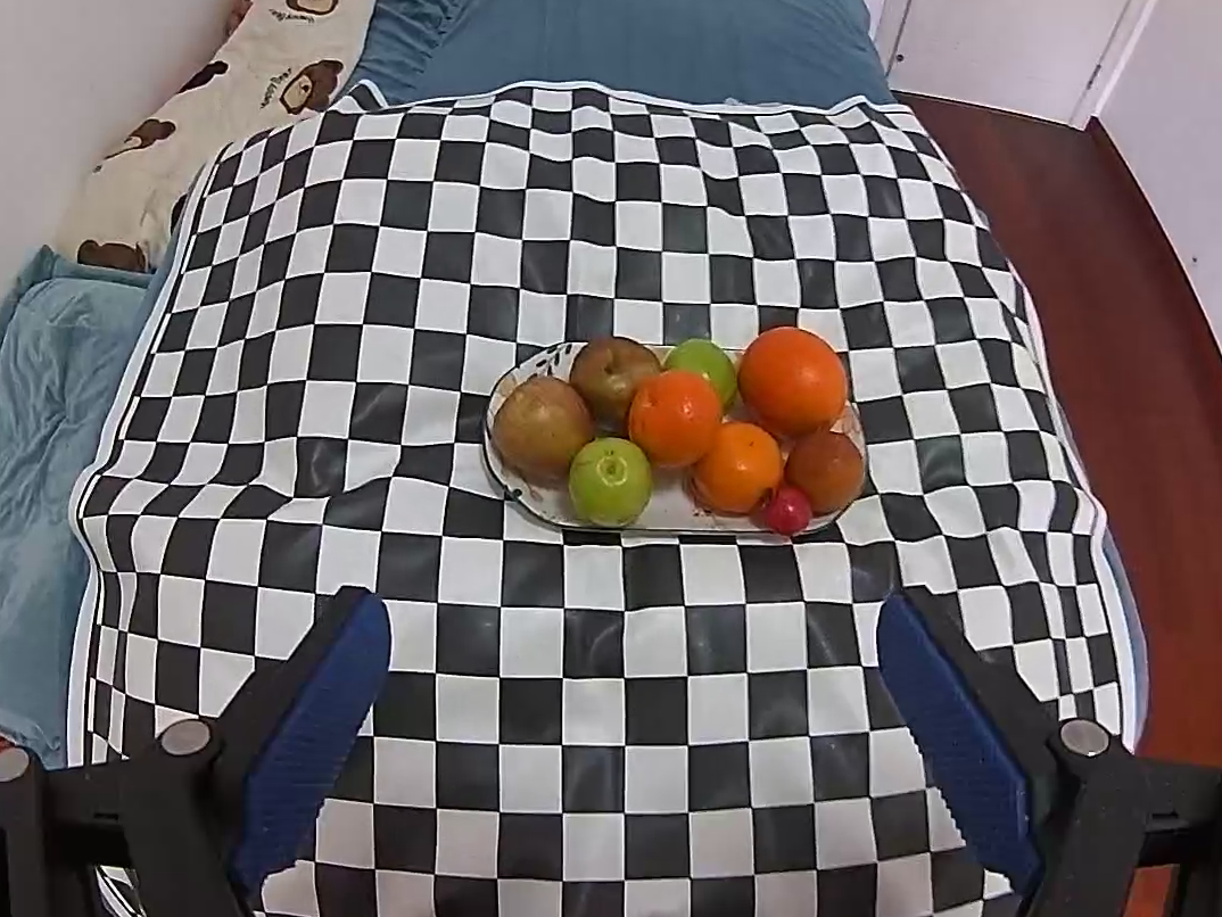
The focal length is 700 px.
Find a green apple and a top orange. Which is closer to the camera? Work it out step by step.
Green apple: at (609, 480), depth: about 40.9 cm
Top orange: at (792, 378), depth: about 46.7 cm
Compare the depths: 40.9 < 46.7
Closer: green apple
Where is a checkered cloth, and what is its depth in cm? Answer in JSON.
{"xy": [634, 762], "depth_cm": 38.2}
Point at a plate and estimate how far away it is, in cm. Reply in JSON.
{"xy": [671, 511], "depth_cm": 46.6}
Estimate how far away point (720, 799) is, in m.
0.370
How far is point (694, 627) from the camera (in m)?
0.411
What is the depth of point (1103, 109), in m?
1.891
